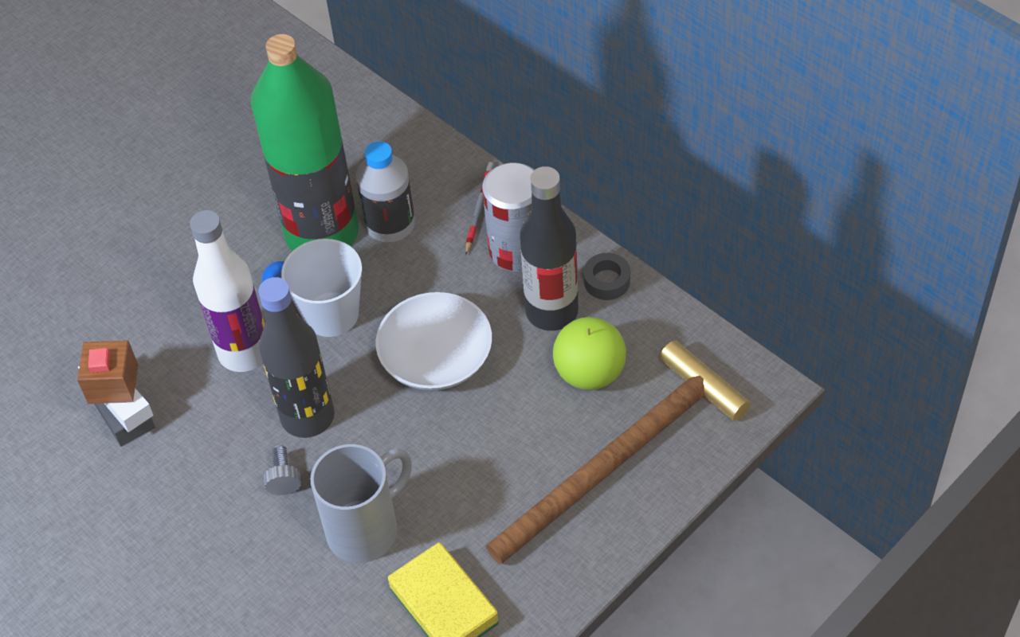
(1) Quick one: depth of the bowl at (433,341) in m?
Solution: Roughly 2.0 m.
(2) I want the depth gap: how far behind the sponge at (442,596) is the spot at pixel (794,230) in m?
Solution: Roughly 0.6 m.
(3) Checking: how far is the cube at (111,380) from my camera right now in m?
Solution: Roughly 1.9 m.
